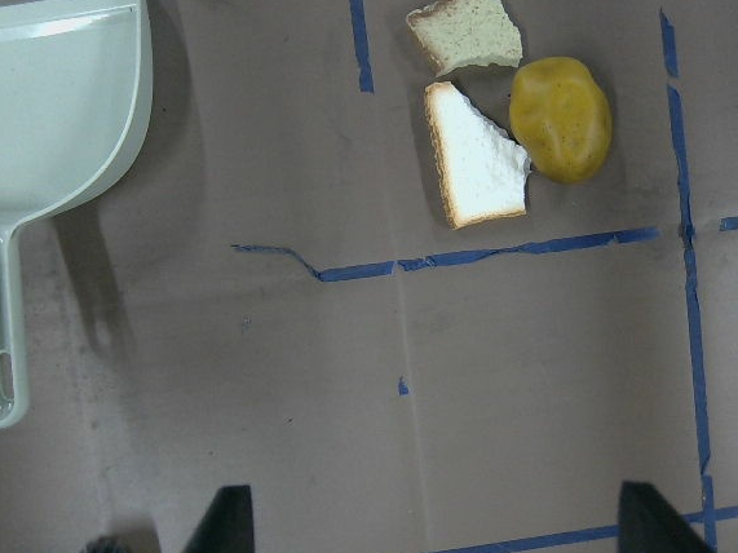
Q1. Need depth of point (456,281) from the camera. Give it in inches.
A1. 18.5 inches.

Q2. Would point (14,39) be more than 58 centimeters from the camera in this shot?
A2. No.

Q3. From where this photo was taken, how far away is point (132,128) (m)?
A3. 0.417 meters.

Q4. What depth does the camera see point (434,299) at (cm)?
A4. 47.1 centimeters.

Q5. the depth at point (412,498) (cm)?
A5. 48.2 centimeters.

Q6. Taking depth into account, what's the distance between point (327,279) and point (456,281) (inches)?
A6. 4.0 inches.

